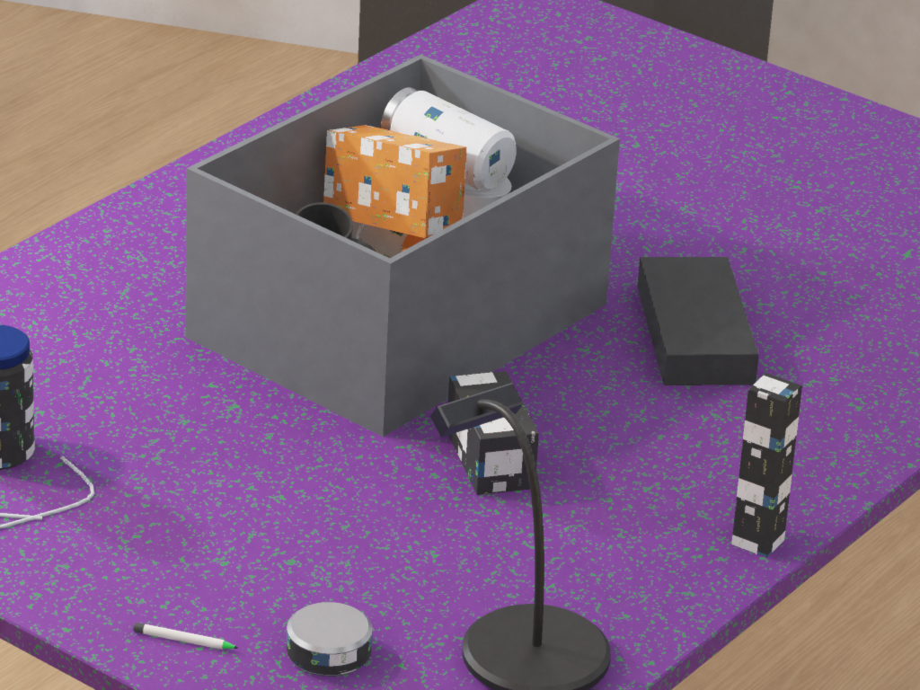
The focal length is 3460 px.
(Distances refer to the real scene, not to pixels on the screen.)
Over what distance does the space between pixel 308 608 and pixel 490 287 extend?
0.55 metres

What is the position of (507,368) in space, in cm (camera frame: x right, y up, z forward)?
(5.4, -2.7, 393.1)

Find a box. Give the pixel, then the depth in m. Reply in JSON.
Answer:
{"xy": [491, 441], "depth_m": 3.676}

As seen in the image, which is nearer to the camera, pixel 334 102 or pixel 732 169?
pixel 334 102

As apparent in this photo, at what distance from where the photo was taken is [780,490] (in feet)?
11.82

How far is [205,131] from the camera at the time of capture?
623.8 centimetres

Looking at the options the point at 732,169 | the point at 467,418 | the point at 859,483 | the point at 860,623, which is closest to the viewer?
the point at 467,418

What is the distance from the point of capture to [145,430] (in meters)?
3.79

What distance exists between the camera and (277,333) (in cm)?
384.8

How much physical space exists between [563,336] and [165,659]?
0.77m

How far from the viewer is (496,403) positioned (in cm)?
339.4

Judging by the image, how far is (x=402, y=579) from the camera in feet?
11.71

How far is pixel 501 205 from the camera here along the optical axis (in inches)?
150.00

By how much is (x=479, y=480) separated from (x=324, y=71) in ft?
9.37

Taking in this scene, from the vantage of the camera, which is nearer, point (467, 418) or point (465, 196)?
point (467, 418)

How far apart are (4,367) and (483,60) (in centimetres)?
115.6

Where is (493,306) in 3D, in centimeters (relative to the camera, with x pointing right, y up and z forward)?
(3.8, 4.3, 387.5)

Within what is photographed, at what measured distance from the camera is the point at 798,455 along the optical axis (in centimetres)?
380.5
